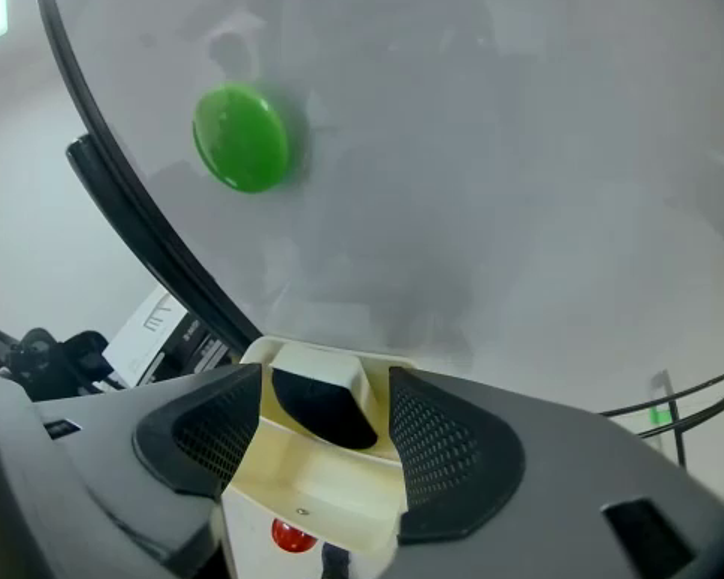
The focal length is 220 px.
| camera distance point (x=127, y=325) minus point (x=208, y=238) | 42.6 cm. |
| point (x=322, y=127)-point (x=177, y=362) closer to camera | Point (x=322, y=127). |
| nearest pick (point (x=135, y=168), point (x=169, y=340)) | Point (x=135, y=168). |
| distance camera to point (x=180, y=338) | 44.7 cm. |
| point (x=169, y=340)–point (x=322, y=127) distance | 60.4 cm. |
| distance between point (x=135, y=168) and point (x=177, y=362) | 55.3 cm. |
